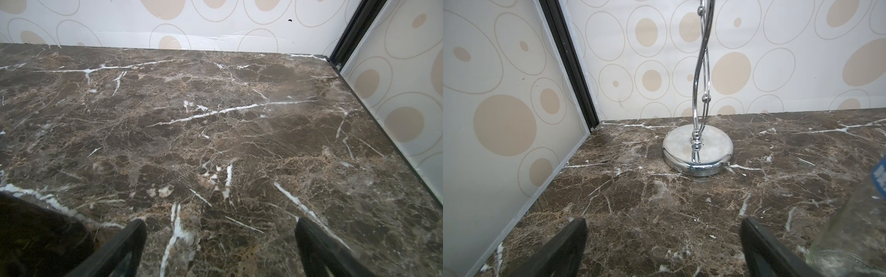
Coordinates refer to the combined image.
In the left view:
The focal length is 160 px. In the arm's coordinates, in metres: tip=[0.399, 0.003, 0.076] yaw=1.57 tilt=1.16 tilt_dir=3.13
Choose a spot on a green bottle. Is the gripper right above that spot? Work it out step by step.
Green bottle: pixel (36, 240)
Going straight down, the gripper lands at: (219, 243)
Gap right in the image ≈ -0.166 m
Gap up in the image ≈ 0.000 m
Image right, in the arm's axes = (cos(yaw), sin(yaw)) = (cos(1.57), sin(1.57)) = (0.001, 1.000)
Image up, in the arm's axes = (-sin(yaw), cos(yaw)) = (-1.000, 0.001)
Move = gap right × image right + gap up × image up = -0.166 × (0.001, 1.000) + 0.000 × (-1.000, 0.001) = (0.000, -0.166) m
Goal = tip + move = (0.399, 0.003) + (0.000, -0.166) = (0.399, -0.163) m
Length of the move = √(0.000² + (-0.166)²) = 0.166 m
Lined up (within 0.02 m)? 0.166 ≥ 0.02, so no
